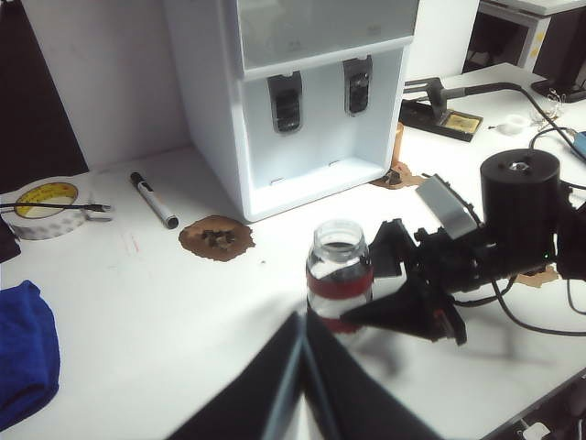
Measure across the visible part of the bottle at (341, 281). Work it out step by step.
Real span ≈ 5.9 cm
Endpoints: (308, 281), (372, 281)
Span in the image = 372 - 308 = 64 px
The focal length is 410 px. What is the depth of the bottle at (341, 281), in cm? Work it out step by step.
Distance = focal length × real span / span in the image = 410 × 5.9 / 64 = 37.8 cm
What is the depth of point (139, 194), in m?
0.653
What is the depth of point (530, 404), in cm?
39.5
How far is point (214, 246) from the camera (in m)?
0.561
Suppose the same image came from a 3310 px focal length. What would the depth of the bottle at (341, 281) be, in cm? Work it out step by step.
Distance = focal length × real span / span in the image = 3310 × 5.9 / 64 = 305.1 cm
